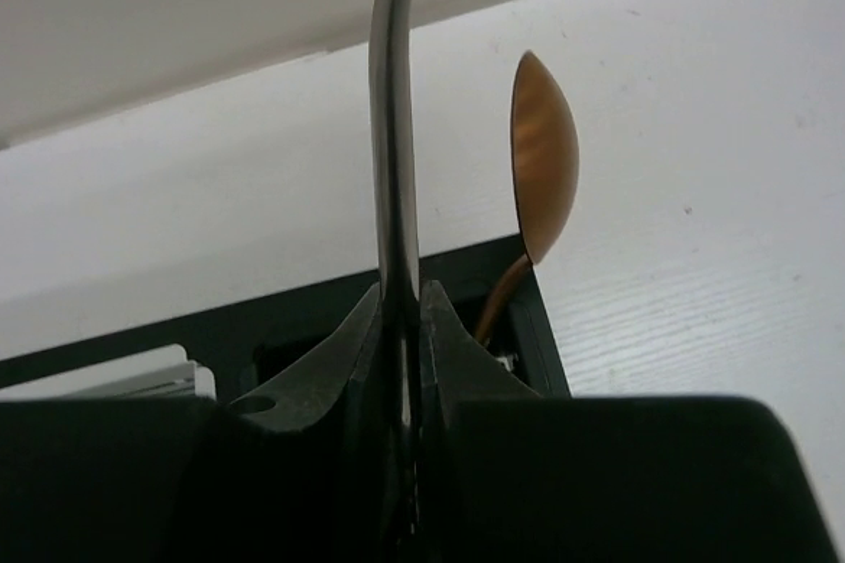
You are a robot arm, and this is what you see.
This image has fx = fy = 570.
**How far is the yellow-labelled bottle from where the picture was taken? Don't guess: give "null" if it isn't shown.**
null

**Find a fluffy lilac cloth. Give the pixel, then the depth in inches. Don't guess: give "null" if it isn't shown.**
null

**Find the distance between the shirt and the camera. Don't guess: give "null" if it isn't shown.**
null

